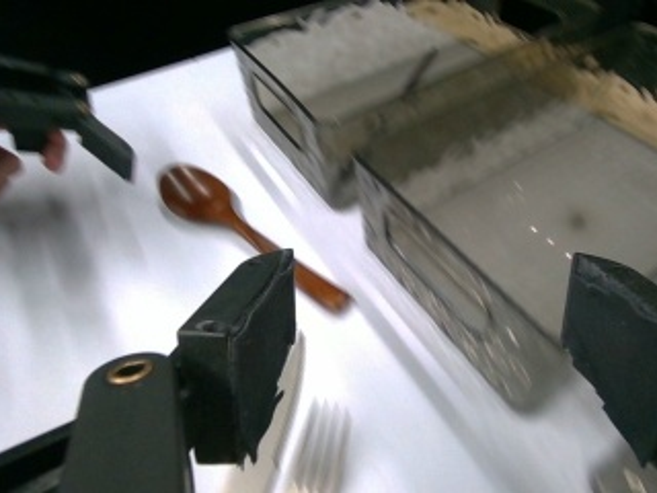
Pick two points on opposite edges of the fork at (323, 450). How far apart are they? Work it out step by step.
True span: about 2.2 cm
Edge pixels: (300, 445), (344, 455)
Span in the image = sqrt((344 - 300)^2 + (455 - 445)^2) = 45 px
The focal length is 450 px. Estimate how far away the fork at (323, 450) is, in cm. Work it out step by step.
Depth = focal length * true span / span in the image = 450 * 2.2 / 45 = 22.0 cm
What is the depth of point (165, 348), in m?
0.257
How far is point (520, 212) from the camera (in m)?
0.314
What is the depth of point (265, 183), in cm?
34.7
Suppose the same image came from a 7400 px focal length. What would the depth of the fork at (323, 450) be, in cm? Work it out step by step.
Depth = focal length * true span / span in the image = 7400 * 2.2 / 45 = 361.8 cm
